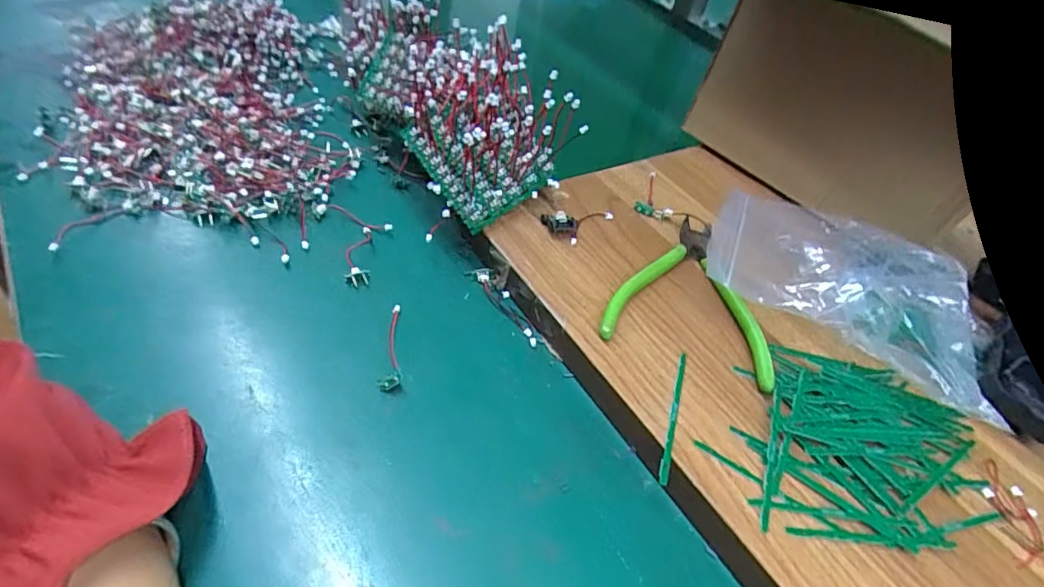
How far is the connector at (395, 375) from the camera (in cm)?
32.6
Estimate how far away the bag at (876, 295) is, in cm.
35.1
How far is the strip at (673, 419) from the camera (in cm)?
29.4
